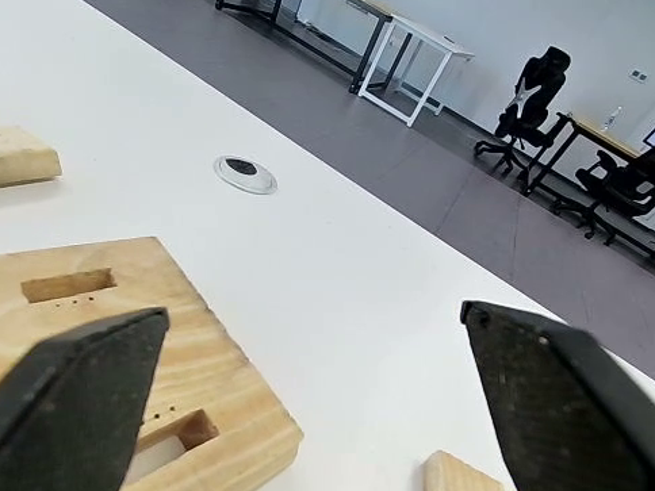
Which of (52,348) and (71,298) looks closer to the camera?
(52,348)

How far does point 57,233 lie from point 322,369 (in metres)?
0.157

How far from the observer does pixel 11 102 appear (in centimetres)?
29.0

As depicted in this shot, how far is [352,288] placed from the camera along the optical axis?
28.1cm

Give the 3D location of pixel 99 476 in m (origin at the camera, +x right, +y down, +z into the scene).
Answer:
(-0.040, 0.040, 0.069)

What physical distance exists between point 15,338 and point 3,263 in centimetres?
3.9

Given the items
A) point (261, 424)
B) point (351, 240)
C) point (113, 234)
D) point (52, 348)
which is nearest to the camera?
point (52, 348)

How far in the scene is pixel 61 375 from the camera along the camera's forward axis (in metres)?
0.059

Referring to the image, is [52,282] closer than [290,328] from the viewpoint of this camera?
Yes

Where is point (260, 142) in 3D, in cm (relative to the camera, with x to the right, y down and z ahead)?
(-6.4, -9.7, 39.7)

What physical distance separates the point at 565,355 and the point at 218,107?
1.356ft

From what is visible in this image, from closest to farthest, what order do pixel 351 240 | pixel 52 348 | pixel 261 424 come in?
pixel 52 348, pixel 261 424, pixel 351 240

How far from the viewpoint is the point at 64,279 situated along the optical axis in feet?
0.542

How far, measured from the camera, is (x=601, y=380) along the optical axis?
0.059 metres

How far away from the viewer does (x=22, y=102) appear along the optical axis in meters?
0.294

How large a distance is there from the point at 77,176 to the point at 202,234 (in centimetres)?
8.3

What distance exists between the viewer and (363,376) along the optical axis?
0.223 m

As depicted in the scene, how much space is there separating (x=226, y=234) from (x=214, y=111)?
18.7 cm

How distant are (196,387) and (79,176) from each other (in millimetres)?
179

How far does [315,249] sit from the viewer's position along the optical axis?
11.81 inches

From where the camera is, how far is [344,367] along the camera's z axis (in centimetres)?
22.2

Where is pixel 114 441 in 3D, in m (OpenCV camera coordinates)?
(-0.039, 0.036, 0.074)

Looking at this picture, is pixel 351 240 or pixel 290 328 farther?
pixel 351 240
